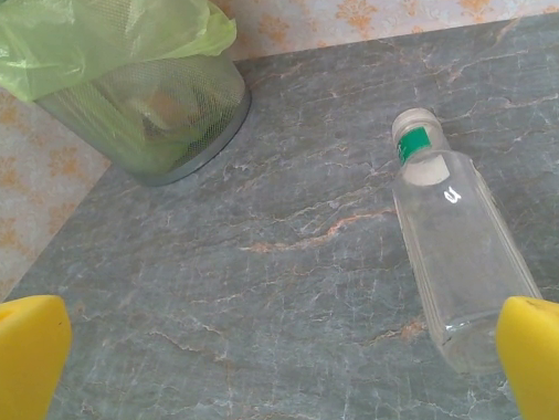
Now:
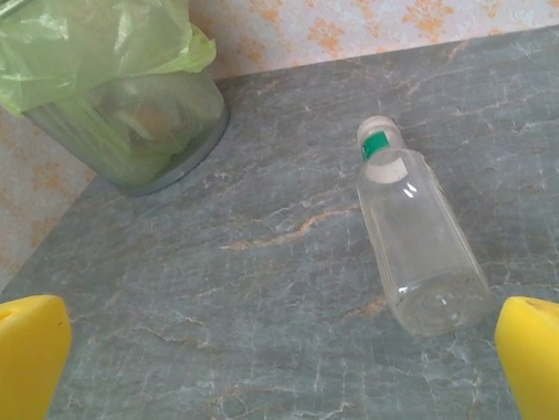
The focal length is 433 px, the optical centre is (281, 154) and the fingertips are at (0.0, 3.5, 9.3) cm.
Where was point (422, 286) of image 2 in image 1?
[474, 323]
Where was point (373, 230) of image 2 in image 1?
[411, 240]
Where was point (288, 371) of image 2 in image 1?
[314, 397]
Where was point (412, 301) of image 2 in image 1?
[462, 337]
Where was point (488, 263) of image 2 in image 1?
[548, 288]
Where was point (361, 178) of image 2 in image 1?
[398, 181]
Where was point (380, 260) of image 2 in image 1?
[419, 276]
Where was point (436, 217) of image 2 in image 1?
[486, 229]
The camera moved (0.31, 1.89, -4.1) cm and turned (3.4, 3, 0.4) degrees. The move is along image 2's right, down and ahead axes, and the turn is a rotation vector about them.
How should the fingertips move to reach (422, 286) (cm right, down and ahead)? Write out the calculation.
In image 1: (474, 323)
Lens distortion: small
Corrected for the turn = (474, 323) rotated by (-3.4, -3, -0.4) degrees = (453, 348)
Disparity in y = 348 − 286 = 62 px
Pixels from centre = 348 − 154 = 194 px
Depth = (focal length × move down − pixels from centre × move ahead) / disparity = (433 × 1.89 − 194 × (-4.1)) / 62 = (818.37 − (-795.4)) / 62 = 1613.77 / 62 = 26.0 cm
Right of the camera = (x − centre x) × depth / focal length = (422 − 281) × 26.0 / 433 = 8.5 cm
Down from the camera = (y − centre y) × depth / focal length = (286 − 154) × 26.0 / 433 = 7.9 cm
From the fingertips = (right, down, depth) − fingertips = (8.5, 7.9, 26.0) − (0.0, 3.5, 9.3) = (8.5, 4.4, 16.7) cm
If I closed now, would that point be between the fingertips? no
